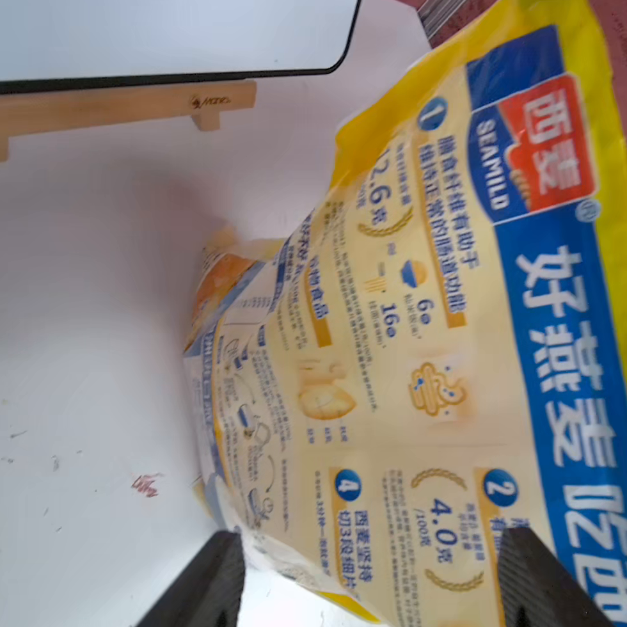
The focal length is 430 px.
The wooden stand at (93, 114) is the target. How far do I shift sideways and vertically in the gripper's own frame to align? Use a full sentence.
Aligning the claw with the wooden stand at (93, 114) in the end effector's frame takes 17.0 centimetres left and 6.6 centimetres up.
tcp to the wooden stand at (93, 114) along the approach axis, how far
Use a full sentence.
Measured along the approach axis, the fingertips are short of the wooden stand at (93, 114) by 22.1 centimetres.
